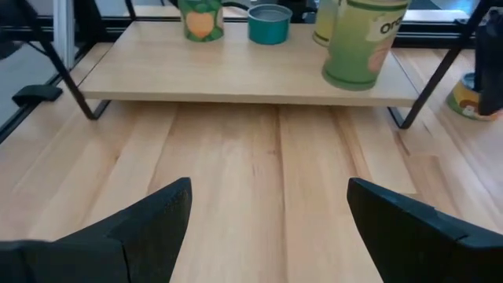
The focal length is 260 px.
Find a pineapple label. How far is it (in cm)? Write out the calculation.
Position in the image: (201, 12)
Edges: (182, 21), (222, 21)
Size in the image = 222 - 182 = 40 px
Actual size: about 5.8 cm
Distance from the camera = focal length * actual size / size in the image = 260 * 5.8 / 40 = 37.7 cm
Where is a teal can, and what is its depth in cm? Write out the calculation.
Position in the image: (269, 16)
Edges: (248, 24), (288, 24)
Size in the image = 288 - 248 = 40 px
Actual size: about 5.8 cm
Distance from the camera = focal length * actual size / size in the image = 260 * 5.8 / 40 = 37.7 cm
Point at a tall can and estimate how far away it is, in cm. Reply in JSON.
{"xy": [367, 22], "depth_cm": 24.3}
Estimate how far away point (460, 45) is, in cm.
23.4
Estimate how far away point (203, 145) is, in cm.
30.0
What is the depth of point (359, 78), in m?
0.29
